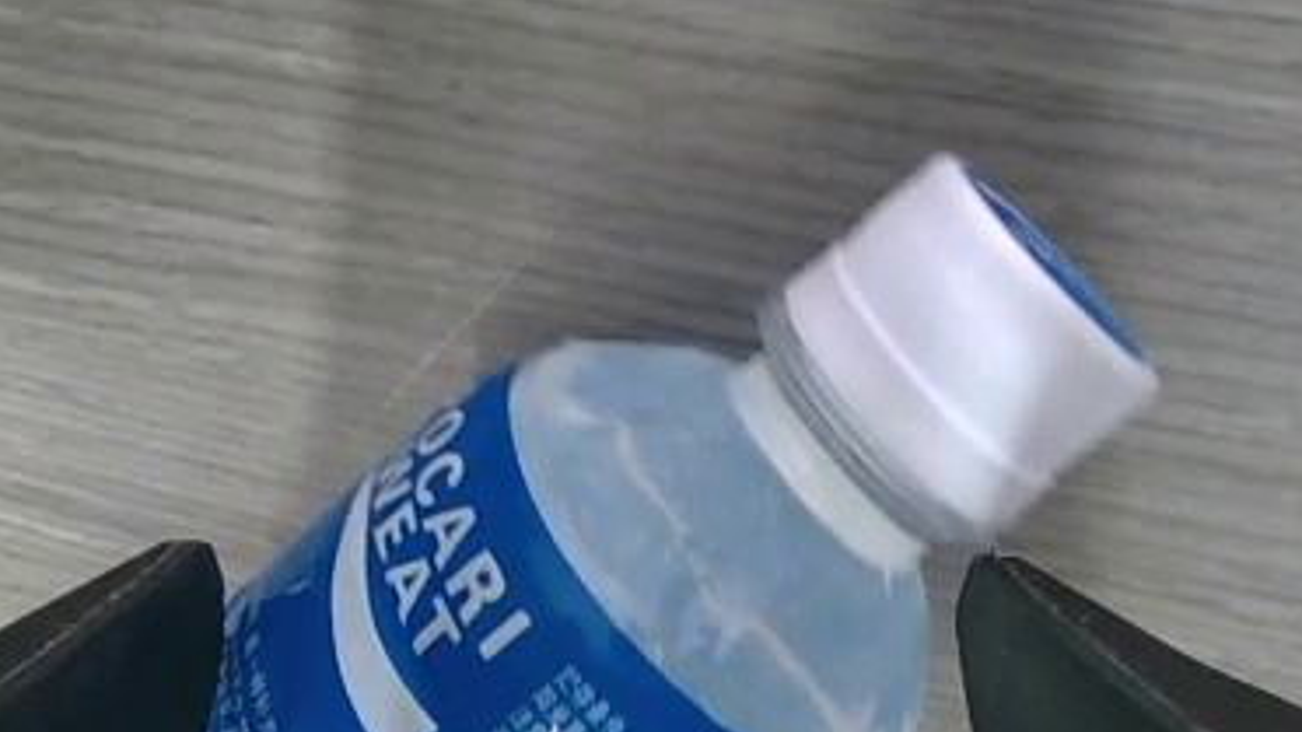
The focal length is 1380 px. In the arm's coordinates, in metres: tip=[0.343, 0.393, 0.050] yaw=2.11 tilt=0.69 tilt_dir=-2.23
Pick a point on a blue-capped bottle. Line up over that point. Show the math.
Blue-capped bottle: at (575, 684)
Spot straight below the gripper: (588, 594)
Offset right in the picture ≈ 0.008 m
Offset up in the picture ≈ 0.003 m
Picture right, in the arm's axes = (cos(yaw), sin(yaw)) = (cos(2.11), sin(2.11)) = (-0.513, 0.858)
Picture up, in the arm's axes = (-sin(yaw), cos(yaw)) = (-0.858, -0.513)
Move = offset right · picture right + offset up · picture up = 0.008 · (-0.513, 0.858) + 0.003 · (-0.858, -0.513) = (-0.007, 0.005) m
New position = tip + move = (0.343, 0.393) + (-0.007, 0.005) = (0.336, 0.398) m
Distance to move = √((-0.007)² + 0.005²) = 0.009 m
Lined up before moving (within 0.02 m)? 0.009 < 0.02, so yes
